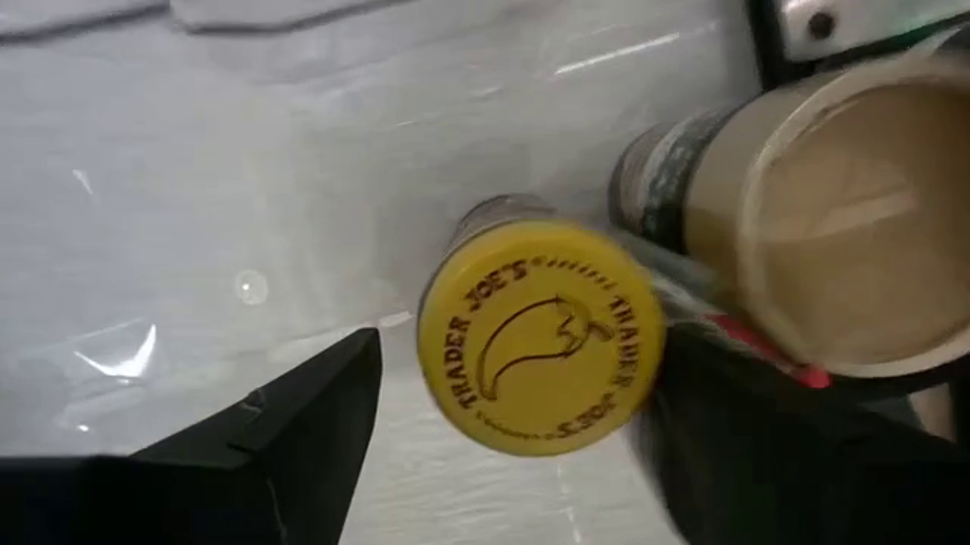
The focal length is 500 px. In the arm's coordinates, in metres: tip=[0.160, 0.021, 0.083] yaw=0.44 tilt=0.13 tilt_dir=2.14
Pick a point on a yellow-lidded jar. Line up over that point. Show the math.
Yellow-lidded jar: at (541, 356)
Where the gripper would land: (530, 354)
Offset right in the picture ≈ 0.001 m
Offset up in the picture ≈ 0.005 m
Picture right, in the arm's axes = (cos(yaw), sin(yaw)) = (cos(0.44), sin(0.44)) = (0.905, 0.426)
Picture up, in the arm's axes = (-sin(yaw), cos(yaw)) = (-0.426, 0.905)
Move = offset right · picture right + offset up · picture up = 0.001 · (0.905, 0.426) + 0.005 · (-0.426, 0.905) = (-0.001, 0.005) m
Target = tip + move = (0.160, 0.021) + (-0.001, 0.005) = (0.159, 0.026) m
Distance to move = √((-0.001)² + 0.005²) = 0.005 m
Already lined up (within 0.02 m)? 0.005 < 0.02, so yes
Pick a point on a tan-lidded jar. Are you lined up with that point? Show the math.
Tan-lidded jar: at (857, 227)
Where the gripper would land: (530, 354)
Offset right in the picture ≈ 0.062 m
Offset up in the picture ≈ 0.029 m
Picture right, in the arm's axes = (cos(yaw), sin(yaw)) = (cos(0.44), sin(0.44)) = (0.905, 0.426)
Picture up, in the arm's axes = (-sin(yaw), cos(yaw)) = (-0.426, 0.905)
Move = offset right · picture right + offset up · picture up = 0.062 · (0.905, 0.426) + 0.029 · (-0.426, 0.905) = (0.044, 0.053) m
Target = tip + move = (0.160, 0.021) + (0.044, 0.053) = (0.204, 0.074) m
Distance to move = √(0.044² + 0.053²) = 0.069 m
Lined up (within 0.02 m)? 0.069 ≥ 0.02, so no
